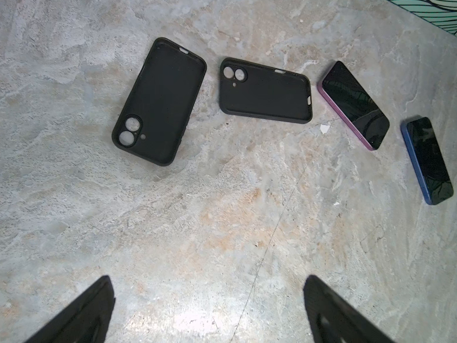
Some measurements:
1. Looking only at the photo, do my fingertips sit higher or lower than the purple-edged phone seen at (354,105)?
lower
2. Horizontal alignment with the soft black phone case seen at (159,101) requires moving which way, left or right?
left
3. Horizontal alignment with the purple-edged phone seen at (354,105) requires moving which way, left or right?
right
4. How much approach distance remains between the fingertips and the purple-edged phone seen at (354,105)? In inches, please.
~11.0in
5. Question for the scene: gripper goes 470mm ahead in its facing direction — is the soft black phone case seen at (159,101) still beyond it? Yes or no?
no
